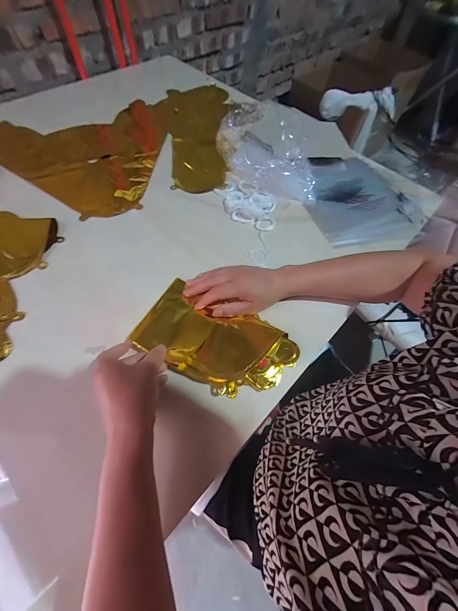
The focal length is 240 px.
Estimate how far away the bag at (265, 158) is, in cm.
50.5
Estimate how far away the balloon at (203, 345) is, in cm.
35.1
